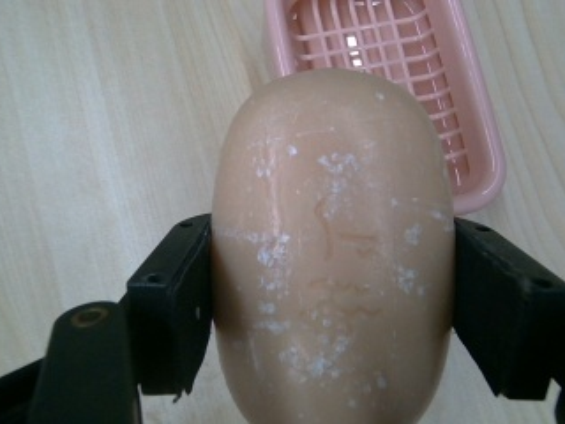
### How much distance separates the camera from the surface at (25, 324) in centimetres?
About 18 cm.

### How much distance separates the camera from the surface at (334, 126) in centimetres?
About 7 cm.

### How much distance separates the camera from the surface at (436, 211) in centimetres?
About 7 cm.

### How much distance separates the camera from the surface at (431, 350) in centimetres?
About 7 cm.

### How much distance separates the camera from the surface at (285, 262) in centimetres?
About 7 cm.

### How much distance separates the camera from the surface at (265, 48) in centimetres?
About 19 cm.

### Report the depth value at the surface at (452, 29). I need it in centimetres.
Depth: 16 cm.

